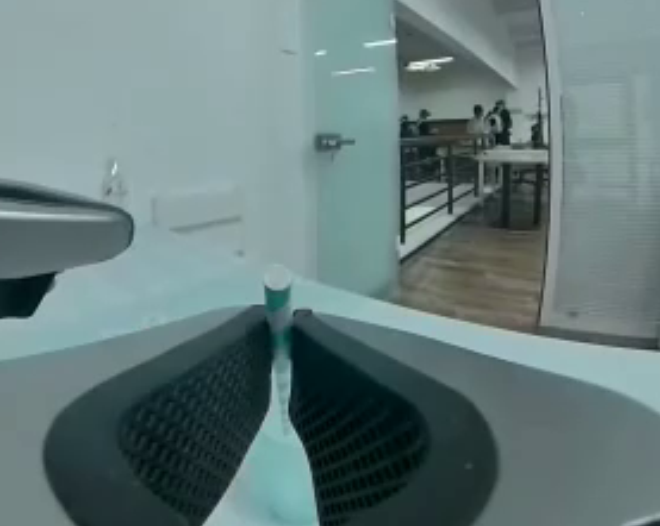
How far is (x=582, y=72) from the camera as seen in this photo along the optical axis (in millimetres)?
1402

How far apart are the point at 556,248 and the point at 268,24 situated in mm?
1764

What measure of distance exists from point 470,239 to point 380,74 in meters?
2.113

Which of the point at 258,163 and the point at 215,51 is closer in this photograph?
the point at 215,51

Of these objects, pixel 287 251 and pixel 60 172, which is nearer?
pixel 60 172

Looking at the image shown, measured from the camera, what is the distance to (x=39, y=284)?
0.570 feet

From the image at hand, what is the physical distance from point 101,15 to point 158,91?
11.19 inches

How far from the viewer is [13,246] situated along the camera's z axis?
133 millimetres

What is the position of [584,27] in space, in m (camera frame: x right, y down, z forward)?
(1.289, -1.001, 1.306)

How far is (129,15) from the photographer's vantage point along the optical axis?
0.750 meters

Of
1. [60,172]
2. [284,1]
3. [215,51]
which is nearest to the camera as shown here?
[60,172]

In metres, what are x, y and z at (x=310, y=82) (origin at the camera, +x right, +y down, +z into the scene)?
(-0.072, -0.770, 1.411)

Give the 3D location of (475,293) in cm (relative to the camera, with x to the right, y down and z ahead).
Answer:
(95.3, 23.5, 243.8)

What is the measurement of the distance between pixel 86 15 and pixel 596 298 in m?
2.438

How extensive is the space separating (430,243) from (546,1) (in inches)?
89.93

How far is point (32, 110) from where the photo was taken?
65.2 centimetres

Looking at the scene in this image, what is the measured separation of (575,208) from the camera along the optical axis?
5.438ft

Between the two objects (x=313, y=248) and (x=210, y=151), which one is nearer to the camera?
(x=210, y=151)

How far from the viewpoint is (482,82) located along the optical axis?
313.2 cm

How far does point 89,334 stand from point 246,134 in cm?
94.1

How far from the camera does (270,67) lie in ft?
4.018

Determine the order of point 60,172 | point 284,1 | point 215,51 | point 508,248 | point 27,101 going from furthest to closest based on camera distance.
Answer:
1. point 508,248
2. point 284,1
3. point 215,51
4. point 60,172
5. point 27,101

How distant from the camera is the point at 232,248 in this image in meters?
1.287
